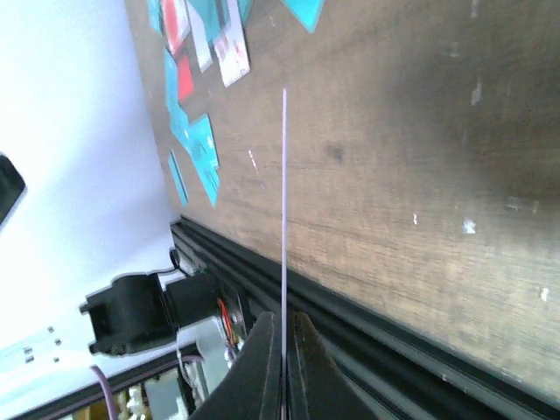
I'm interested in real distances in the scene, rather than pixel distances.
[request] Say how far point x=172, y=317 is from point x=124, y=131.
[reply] The distance is about 414 mm.
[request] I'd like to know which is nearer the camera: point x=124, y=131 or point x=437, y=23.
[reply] Should be point x=437, y=23.
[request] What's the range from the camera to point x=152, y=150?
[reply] It's 690 mm away.
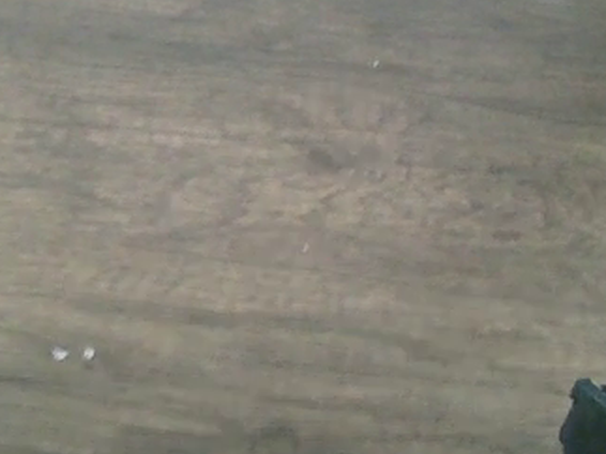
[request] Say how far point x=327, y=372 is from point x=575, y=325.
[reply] The distance is about 87 mm.
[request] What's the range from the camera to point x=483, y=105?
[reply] It's 329 mm away.
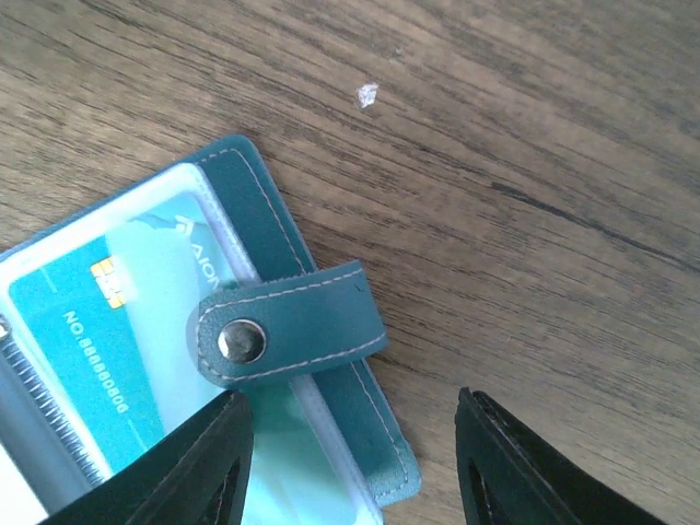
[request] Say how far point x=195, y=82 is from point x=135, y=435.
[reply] The distance is about 87 mm.
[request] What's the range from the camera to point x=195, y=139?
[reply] It's 105 mm away.
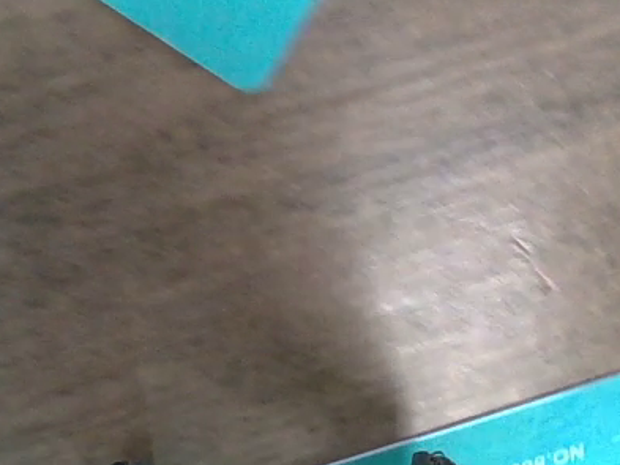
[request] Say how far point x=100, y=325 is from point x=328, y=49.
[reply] The distance is about 49 mm.
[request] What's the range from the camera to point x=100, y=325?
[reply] It's 85 mm away.
